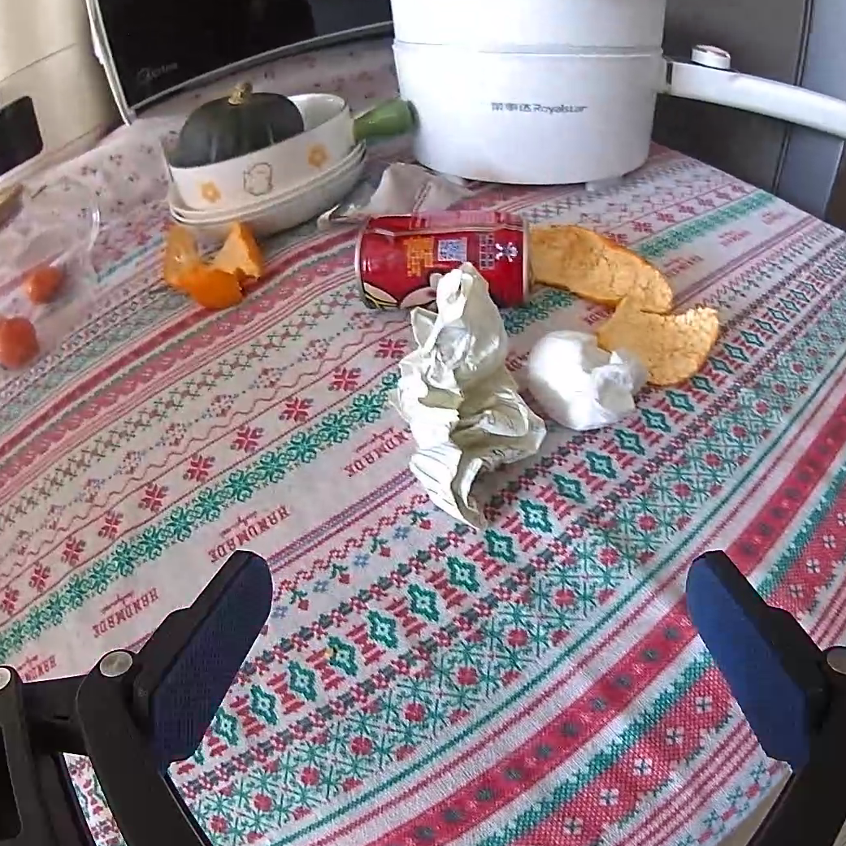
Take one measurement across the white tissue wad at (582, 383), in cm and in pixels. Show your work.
True size ≈ 4.8 cm
Endpoints: (527, 358), (635, 407)
Apparent size = √((635 - 527)² + (407 - 358)²) = 119 px
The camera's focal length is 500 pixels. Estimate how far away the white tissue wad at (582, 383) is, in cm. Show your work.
Distance = focal length · true size / apparent size = 500 · 4.8 / 119 = 20.2 cm
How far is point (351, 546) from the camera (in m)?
0.186
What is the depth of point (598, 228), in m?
0.324
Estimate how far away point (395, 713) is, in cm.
14.4
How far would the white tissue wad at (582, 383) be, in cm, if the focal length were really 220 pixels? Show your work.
Distance = focal length · true size / apparent size = 220 · 4.8 / 119 = 8.9 cm
